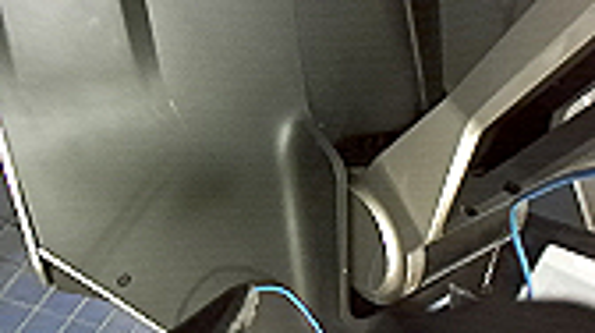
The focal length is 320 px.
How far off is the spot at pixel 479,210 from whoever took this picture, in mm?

Close to 206 mm.

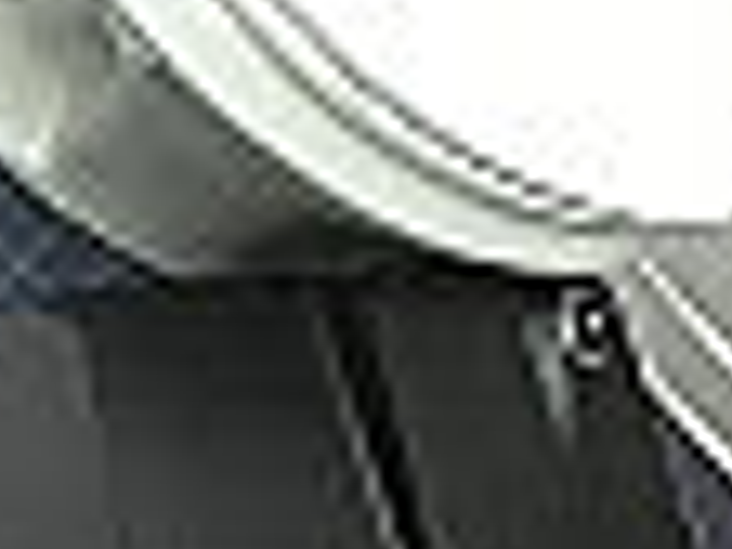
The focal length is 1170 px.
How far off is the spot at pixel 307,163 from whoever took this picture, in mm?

Close to 590 mm.

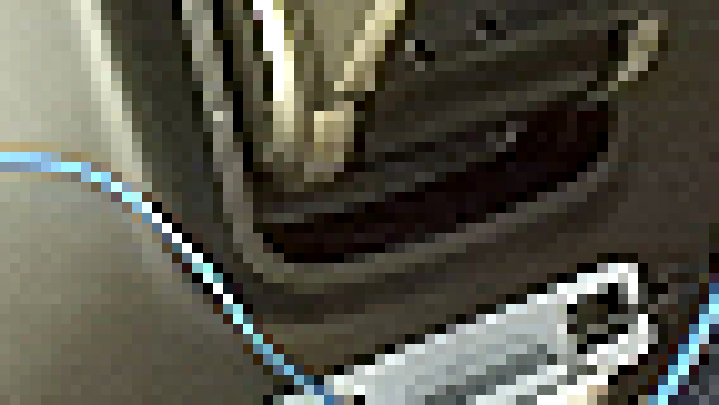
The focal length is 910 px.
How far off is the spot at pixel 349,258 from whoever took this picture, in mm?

Close to 393 mm.

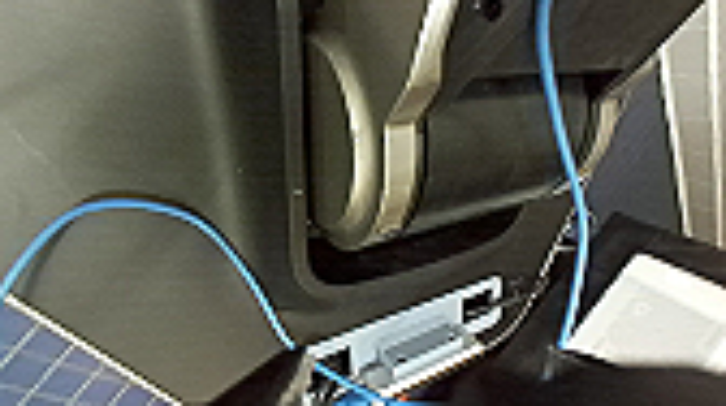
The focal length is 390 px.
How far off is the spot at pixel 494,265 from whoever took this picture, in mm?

Close to 363 mm.

